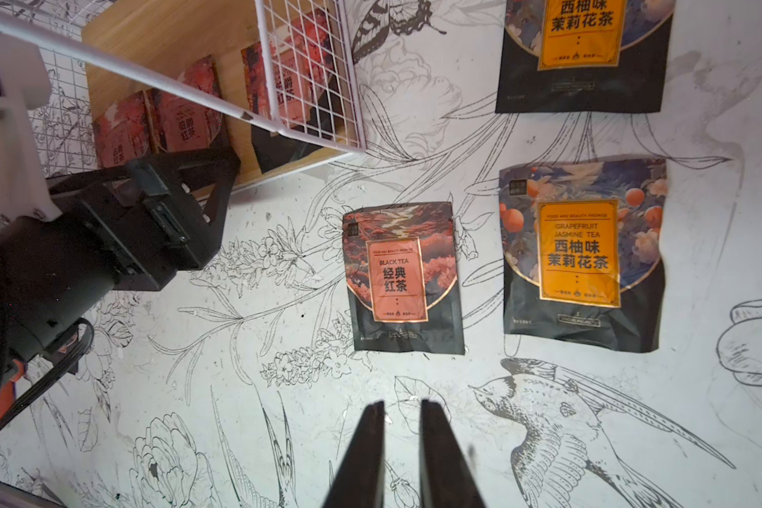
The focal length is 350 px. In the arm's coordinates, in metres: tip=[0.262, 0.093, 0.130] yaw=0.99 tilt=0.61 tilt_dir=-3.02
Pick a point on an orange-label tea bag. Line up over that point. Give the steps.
Orange-label tea bag: at (393, 256)
Where the gripper would land: (489, 316)
Gap right in the image ~ -0.061 m
Gap up in the image ~ 0.032 m
Image right, in the arm's axes = (cos(yaw), sin(yaw)) = (cos(0.99), sin(0.99)) = (0.549, 0.836)
Image up, in the arm's axes = (-sin(yaw), cos(yaw)) = (-0.836, 0.549)
Move = gap right * image right + gap up * image up = -0.061 * (0.549, 0.836) + 0.032 * (-0.836, 0.549) = (-0.060, -0.033) m
New position = tip + move = (0.262, 0.093) + (-0.060, -0.033) = (0.202, 0.060) m
Length of the move = sqrt((-0.060)**2 + (-0.033)**2) = 0.068 m
Lined up to begin with (within 0.02 m)? 0.068 >= 0.02, so no
